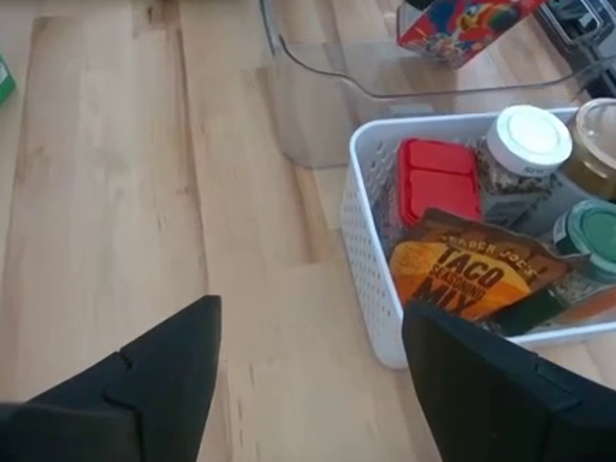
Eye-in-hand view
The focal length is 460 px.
Comparing the point at (487,67) and the point at (384,403), the more distant object is the point at (487,67).
The camera is separated from the point at (288,156) by 38.0 cm.
distance from the point at (296,63) to the point at (551,373) is roughly 39.8 cm
Relative to the camera, the point at (296,63) sits at a depth of 42.4 cm.
From where the picture was taken, the point at (367,415) is about 29.0 cm away.
The distance between the camera and the point at (551,373) comes out to 7.0 cm.
The point at (23,258) has a depth from the camera of 30.5 cm.
distance from the point at (288,156) to the point at (23,258) is roughly 21.2 cm
